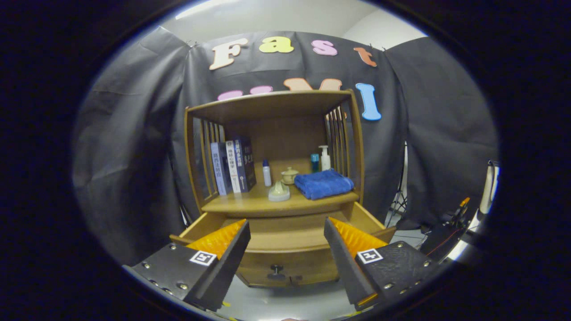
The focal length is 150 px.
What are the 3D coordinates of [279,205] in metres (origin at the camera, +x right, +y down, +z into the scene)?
(-0.031, 0.138, 0.438)

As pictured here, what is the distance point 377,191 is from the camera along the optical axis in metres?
0.885

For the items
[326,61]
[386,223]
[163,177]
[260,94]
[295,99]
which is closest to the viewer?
[260,94]

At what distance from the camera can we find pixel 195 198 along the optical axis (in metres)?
0.398

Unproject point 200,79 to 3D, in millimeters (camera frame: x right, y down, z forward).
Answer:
(-561, -639, 634)

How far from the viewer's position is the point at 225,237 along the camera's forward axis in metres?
0.100

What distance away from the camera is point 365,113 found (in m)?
0.783

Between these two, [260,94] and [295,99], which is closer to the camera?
[260,94]

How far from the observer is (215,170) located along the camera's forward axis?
55.3 cm

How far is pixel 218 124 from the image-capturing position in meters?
0.626

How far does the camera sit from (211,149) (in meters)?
0.538

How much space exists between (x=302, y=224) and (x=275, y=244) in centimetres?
14.5

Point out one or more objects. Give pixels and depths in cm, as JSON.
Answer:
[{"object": "countertop", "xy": [250, 204], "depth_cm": 46.2}]

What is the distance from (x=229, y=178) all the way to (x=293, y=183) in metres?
0.290

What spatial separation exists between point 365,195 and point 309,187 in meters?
0.630

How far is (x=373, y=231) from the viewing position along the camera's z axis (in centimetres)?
29.6

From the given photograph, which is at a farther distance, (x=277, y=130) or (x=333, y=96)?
(x=277, y=130)

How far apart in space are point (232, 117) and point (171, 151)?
44.1 cm
